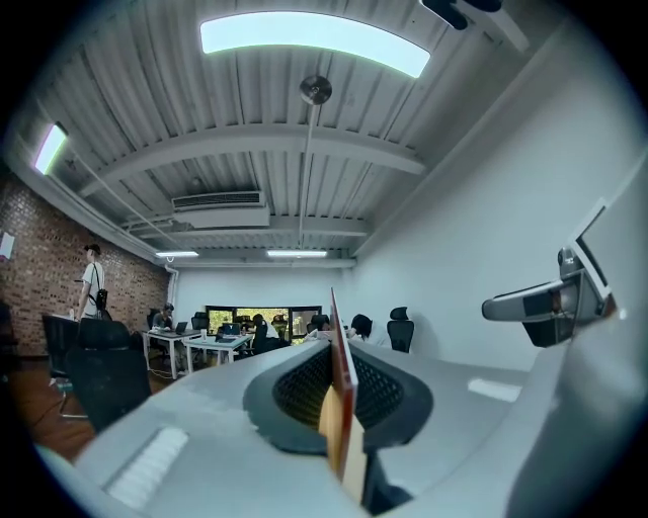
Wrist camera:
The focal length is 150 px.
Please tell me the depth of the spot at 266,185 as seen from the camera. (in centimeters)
195.6 centimeters

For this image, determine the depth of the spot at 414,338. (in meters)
1.782 meters

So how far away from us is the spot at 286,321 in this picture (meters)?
3.584 meters

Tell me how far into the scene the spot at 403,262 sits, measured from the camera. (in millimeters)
2102 millimeters

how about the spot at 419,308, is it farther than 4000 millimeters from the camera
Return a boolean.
False

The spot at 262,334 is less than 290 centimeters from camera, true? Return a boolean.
True

